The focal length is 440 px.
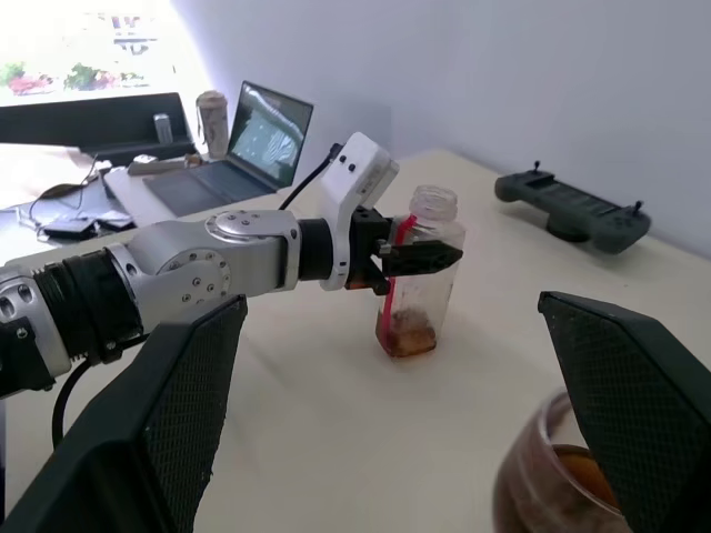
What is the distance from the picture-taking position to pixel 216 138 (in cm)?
115.9

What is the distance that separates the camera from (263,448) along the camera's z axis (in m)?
0.326

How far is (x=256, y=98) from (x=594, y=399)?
1.128 m

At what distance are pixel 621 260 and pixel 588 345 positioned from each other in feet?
1.911

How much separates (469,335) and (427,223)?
0.152 m

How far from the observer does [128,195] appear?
994mm

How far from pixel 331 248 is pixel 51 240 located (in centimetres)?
158.4

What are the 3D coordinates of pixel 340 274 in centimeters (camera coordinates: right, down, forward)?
(-0.7, 0.6, 33.7)

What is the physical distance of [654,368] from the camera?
0.218 ft

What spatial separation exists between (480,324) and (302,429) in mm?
216

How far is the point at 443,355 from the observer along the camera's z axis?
0.414m

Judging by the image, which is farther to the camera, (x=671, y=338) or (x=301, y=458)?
(x=301, y=458)

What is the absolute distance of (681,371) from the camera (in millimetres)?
65

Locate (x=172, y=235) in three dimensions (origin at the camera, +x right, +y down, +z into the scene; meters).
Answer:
(-0.112, -0.019, 0.277)

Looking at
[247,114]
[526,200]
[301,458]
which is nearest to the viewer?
[301,458]

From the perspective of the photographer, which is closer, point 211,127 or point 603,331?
point 603,331

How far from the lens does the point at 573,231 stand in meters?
0.601

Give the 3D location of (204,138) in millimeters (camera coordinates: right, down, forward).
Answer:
(-388, -346, 1175)

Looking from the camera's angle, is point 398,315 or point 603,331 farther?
point 398,315

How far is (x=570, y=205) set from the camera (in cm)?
58.8

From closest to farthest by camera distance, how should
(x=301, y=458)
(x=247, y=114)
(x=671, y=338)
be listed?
(x=671, y=338), (x=301, y=458), (x=247, y=114)

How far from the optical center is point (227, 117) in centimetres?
114.8

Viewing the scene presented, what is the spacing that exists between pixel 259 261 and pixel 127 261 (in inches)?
3.28
